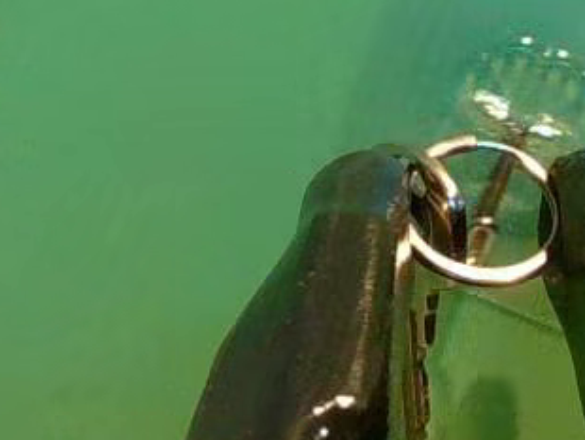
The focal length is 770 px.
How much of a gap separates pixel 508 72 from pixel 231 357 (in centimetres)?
6.1

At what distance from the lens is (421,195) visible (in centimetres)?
10.3

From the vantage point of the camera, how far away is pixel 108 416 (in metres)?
0.130

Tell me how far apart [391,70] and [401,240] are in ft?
0.124

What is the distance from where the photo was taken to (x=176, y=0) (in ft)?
0.381

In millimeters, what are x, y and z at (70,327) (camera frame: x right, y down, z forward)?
(-34, 16, 129)

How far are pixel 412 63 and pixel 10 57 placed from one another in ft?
0.206

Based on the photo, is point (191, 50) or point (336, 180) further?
point (191, 50)

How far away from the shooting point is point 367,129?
4.39 inches

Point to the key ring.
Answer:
[482,212]

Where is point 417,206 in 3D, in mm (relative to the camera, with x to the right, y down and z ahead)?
(17, -2, 102)

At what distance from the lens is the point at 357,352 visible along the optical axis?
65 mm

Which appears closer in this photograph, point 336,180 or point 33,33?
point 336,180

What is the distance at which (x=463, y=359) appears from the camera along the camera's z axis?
0.366 feet

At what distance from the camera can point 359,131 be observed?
11.2cm

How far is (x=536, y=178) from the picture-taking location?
0.104 metres

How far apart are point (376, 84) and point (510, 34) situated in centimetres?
2.1

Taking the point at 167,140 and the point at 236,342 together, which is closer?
the point at 236,342
